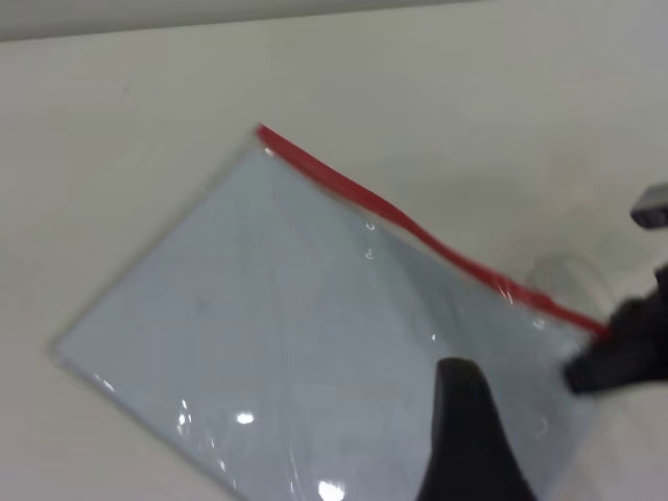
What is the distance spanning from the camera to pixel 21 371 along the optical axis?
1.270 feet

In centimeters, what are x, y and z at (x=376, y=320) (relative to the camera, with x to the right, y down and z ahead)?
(2.6, 4.7, 47.2)

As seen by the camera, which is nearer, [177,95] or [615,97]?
[177,95]

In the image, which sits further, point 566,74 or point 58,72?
point 566,74

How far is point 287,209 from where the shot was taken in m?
0.49

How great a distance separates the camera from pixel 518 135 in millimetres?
593

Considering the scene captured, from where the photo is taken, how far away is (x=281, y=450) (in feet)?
1.36

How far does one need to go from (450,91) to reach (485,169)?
87 mm

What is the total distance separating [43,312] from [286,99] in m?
0.26

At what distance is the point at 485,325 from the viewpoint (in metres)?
0.50

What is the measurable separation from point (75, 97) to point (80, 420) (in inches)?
9.42

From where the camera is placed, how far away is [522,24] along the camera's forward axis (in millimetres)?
664

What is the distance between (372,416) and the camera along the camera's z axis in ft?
1.45

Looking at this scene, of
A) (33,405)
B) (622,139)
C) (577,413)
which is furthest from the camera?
(622,139)

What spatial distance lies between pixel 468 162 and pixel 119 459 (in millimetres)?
364

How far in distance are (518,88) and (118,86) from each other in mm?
365

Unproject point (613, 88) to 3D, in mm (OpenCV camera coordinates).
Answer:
(279, -175, 663)

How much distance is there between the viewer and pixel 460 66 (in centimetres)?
61.3

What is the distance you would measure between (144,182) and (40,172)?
68 millimetres

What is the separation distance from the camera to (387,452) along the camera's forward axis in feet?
1.42

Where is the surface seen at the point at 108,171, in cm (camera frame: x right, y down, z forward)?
(-16.6, -6.2, 46.0)

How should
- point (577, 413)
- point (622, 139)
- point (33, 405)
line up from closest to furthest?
point (33, 405) → point (577, 413) → point (622, 139)

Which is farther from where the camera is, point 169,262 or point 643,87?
point 643,87
